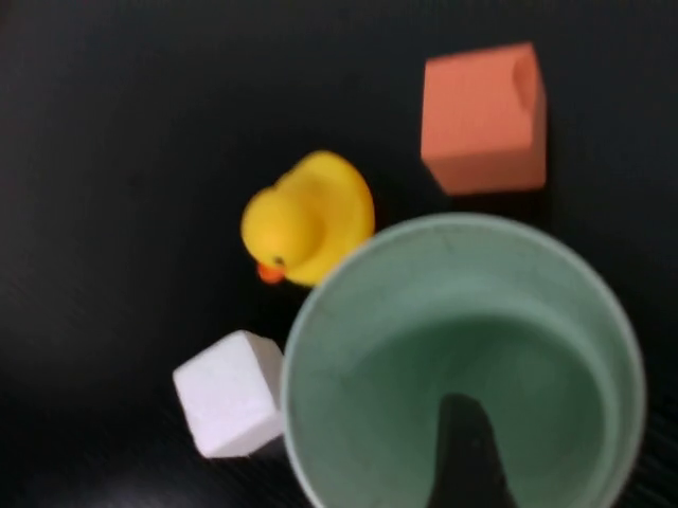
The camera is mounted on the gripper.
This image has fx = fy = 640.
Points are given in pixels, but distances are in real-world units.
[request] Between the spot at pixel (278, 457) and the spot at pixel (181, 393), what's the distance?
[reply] 4.5 cm
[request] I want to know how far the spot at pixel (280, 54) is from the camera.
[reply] 31.3 cm
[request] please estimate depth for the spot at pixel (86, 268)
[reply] 31.9 cm
